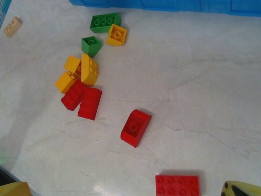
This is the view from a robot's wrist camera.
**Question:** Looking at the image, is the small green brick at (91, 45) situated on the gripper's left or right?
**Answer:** left

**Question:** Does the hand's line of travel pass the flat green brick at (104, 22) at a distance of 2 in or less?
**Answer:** No.

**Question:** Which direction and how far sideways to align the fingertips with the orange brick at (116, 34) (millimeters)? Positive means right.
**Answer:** -16

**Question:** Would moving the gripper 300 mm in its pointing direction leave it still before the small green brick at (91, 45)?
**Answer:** Yes.

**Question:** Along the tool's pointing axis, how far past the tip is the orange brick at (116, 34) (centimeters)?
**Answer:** 36.7

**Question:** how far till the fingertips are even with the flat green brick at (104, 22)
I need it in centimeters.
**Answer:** 40.1

